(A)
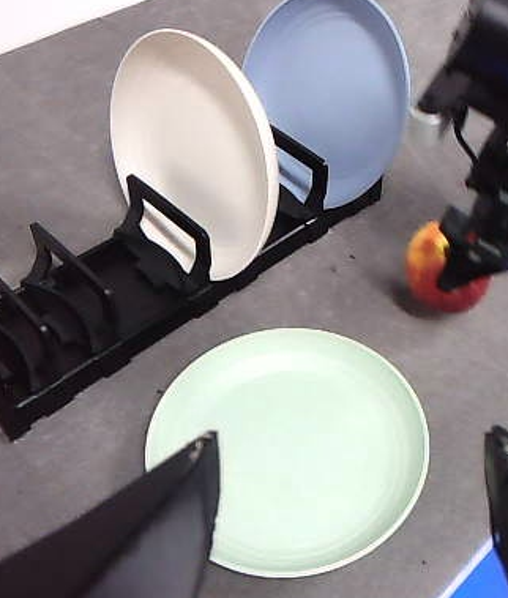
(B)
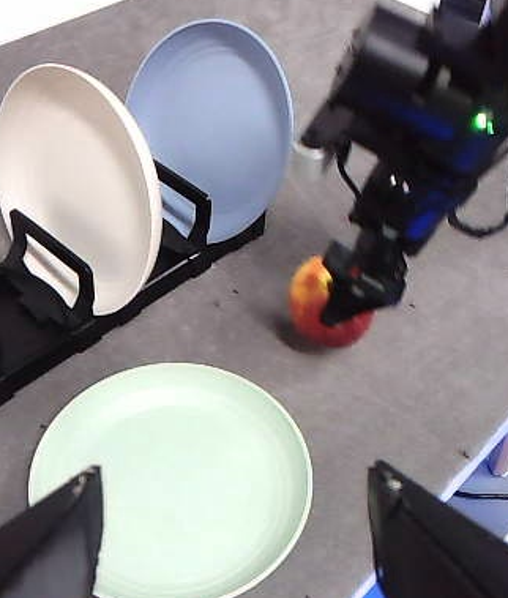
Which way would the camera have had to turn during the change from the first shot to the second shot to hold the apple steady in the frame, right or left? Left
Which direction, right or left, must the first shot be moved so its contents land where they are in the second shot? Left
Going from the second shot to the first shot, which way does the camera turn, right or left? Left
